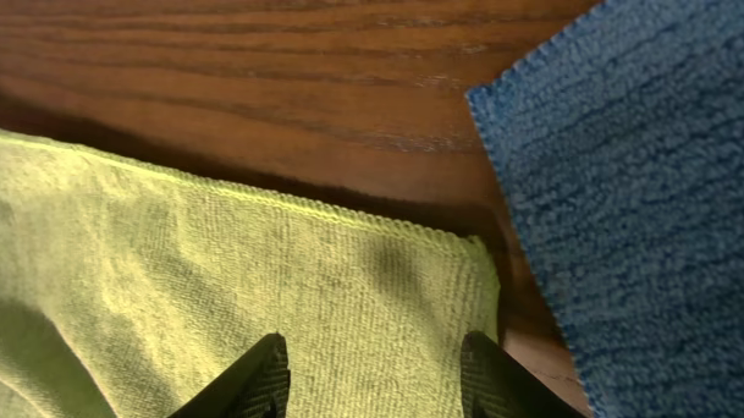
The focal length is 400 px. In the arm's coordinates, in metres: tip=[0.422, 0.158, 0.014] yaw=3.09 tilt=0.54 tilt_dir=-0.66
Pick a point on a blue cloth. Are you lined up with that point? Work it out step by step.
Blue cloth: at (620, 120)
Where the gripper would land: (405, 329)
Gap right in the picture ≈ 0.048 m
Gap up in the picture ≈ 0.057 m
Picture right, in the arm's axes = (cos(yaw), sin(yaw)) = (cos(3.09), sin(3.09)) = (-0.999, 0.052)
Picture up, in the arm's axes = (-sin(yaw), cos(yaw)) = (-0.052, -0.999)
Move = gap right × picture right + gap up × picture up = 0.048 × (-0.999, 0.052) + 0.057 × (-0.052, -0.999) = (-0.051, -0.054) m
Target = tip + move = (0.422, 0.158) + (-0.051, -0.054) = (0.371, 0.104) m
Distance to move = √((-0.051)² + (-0.054)²) = 0.074 m
Lined up (within 0.02 m)? 0.074 ≥ 0.02, so no
